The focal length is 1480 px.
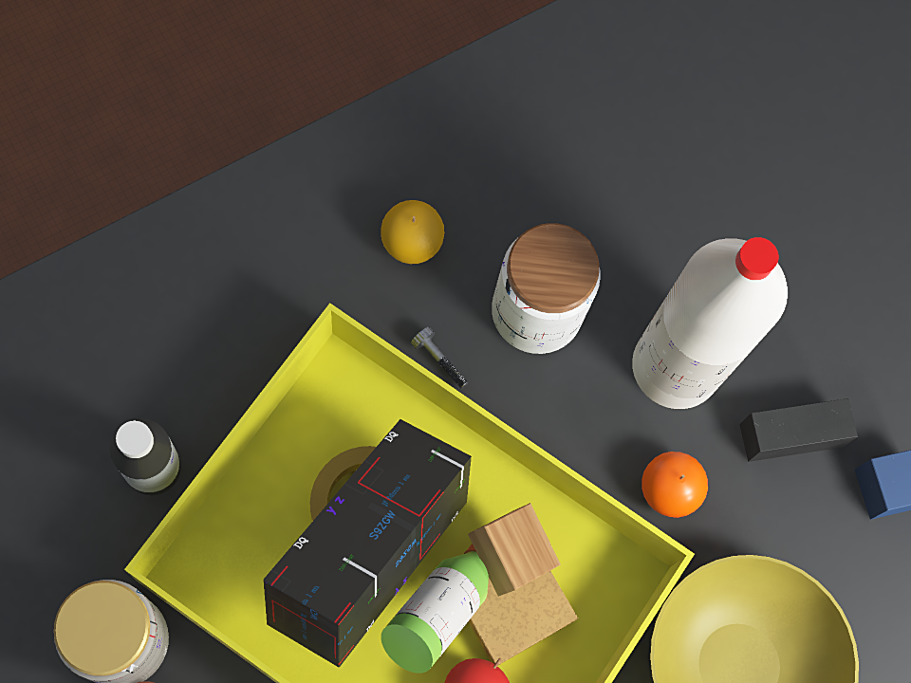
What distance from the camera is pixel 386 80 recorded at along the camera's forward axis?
2204mm

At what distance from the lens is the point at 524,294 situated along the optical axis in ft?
4.317

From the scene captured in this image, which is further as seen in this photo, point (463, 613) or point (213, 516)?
point (213, 516)

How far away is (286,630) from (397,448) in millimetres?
184

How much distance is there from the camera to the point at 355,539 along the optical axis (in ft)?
4.045

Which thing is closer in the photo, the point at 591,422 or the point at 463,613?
the point at 463,613

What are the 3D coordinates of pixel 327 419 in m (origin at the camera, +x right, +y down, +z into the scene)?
(-0.121, 0.074, 1.406)

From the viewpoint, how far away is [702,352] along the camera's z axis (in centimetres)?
126.1

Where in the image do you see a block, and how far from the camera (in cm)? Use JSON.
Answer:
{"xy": [798, 430], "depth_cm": 138.7}

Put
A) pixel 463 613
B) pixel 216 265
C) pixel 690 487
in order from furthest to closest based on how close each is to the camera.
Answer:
pixel 216 265
pixel 690 487
pixel 463 613

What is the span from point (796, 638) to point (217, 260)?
0.656m

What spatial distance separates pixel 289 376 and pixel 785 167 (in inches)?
21.72

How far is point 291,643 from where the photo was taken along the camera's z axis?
1.344 metres

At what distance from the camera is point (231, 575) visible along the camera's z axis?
1.358 metres

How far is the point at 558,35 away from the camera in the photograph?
60.74 inches

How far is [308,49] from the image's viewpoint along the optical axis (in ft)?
7.250

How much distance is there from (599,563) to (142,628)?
1.390 feet

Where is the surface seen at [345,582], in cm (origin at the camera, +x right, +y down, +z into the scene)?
(-8.9, 19.6, 120.4)
